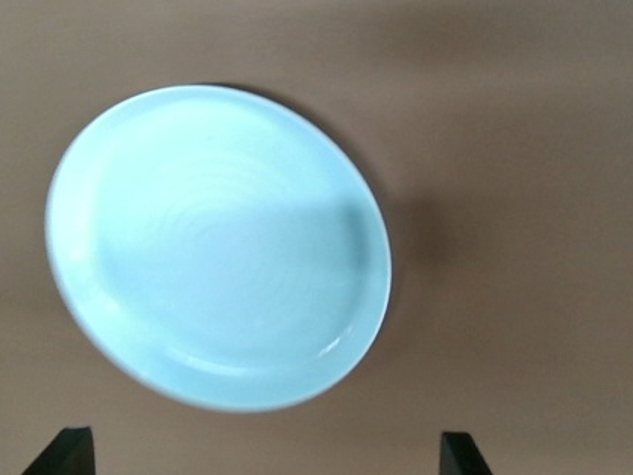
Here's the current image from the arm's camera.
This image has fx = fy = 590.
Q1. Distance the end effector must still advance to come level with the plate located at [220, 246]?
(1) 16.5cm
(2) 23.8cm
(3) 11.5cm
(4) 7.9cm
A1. (1)

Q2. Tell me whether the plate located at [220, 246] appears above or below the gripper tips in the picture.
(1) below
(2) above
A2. (2)

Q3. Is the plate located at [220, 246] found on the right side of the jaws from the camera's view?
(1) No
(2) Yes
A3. (1)

